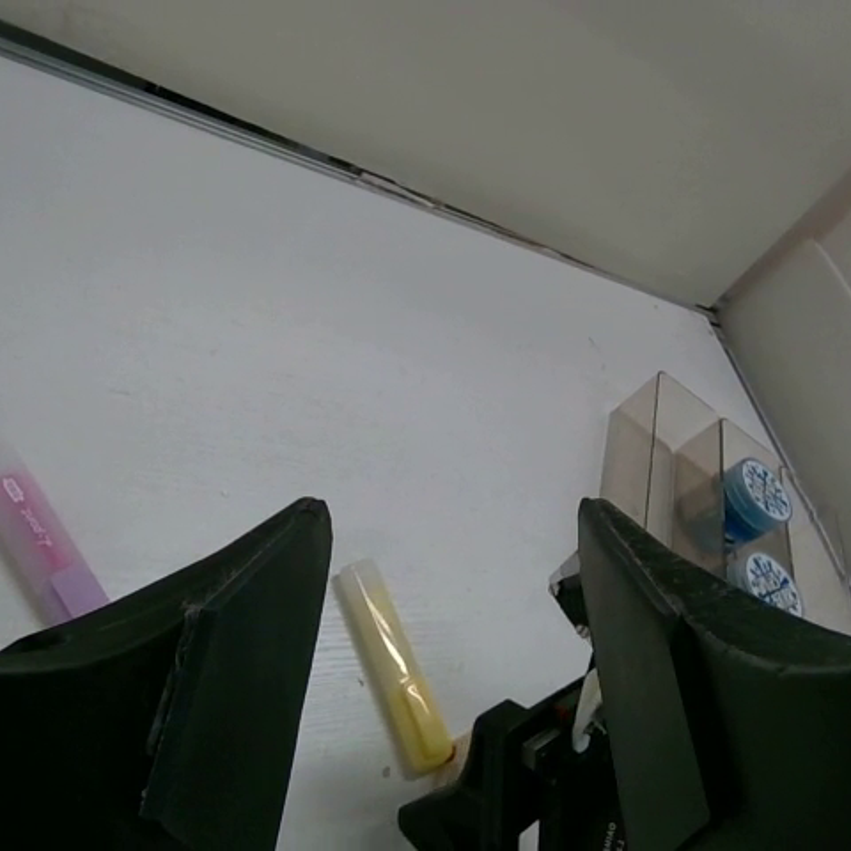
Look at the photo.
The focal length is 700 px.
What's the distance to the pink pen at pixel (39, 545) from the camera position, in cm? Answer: 30.9 centimetres
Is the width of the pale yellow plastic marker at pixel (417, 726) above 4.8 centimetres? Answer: nope
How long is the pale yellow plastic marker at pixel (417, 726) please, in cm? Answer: 11.9 centimetres
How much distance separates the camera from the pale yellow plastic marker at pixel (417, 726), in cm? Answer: 36.1 centimetres
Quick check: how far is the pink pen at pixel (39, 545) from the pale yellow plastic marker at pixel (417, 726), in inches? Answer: 7.9 inches
